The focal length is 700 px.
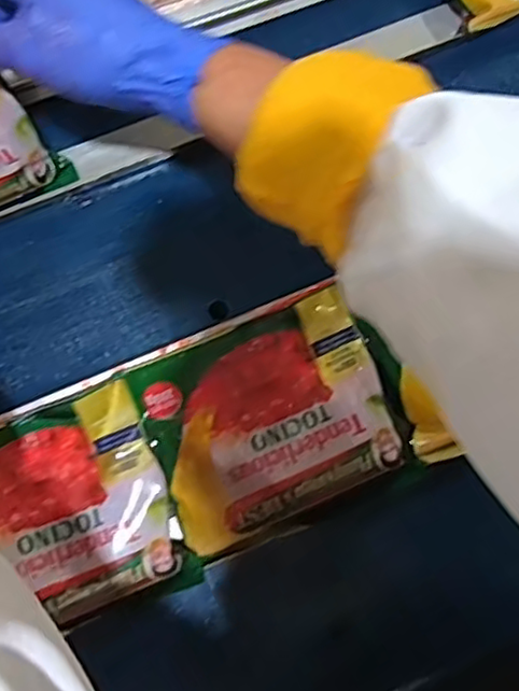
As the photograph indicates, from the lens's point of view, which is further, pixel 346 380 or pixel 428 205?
pixel 346 380

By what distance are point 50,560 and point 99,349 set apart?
0.402 ft

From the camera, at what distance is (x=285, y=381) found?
1.382 feet

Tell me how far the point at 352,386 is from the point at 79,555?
0.587ft

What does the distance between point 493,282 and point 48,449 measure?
0.916 ft

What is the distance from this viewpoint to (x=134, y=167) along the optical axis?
0.450m

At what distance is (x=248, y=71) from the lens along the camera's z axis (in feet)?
0.931

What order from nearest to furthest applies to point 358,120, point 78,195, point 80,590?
point 358,120, point 80,590, point 78,195

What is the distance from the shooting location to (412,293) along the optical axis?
0.246m

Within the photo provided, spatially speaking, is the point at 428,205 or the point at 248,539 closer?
the point at 428,205

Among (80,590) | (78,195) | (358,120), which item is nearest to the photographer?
(358,120)

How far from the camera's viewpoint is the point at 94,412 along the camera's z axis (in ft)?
1.337

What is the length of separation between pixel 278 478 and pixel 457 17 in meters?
0.330

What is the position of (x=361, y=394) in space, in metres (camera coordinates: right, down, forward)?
(0.060, 0.028, 0.414)

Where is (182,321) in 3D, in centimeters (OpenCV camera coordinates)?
(-4.8, -1.6, 44.4)

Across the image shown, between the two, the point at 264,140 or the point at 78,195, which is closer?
the point at 264,140

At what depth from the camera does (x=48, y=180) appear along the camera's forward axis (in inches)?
17.09

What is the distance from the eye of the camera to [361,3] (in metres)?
0.459

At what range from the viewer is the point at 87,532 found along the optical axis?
410 millimetres

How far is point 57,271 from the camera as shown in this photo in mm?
445

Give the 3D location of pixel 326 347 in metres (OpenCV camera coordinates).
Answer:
(0.041, 0.000, 0.421)

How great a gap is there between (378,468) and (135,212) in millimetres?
219

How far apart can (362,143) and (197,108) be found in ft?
0.267
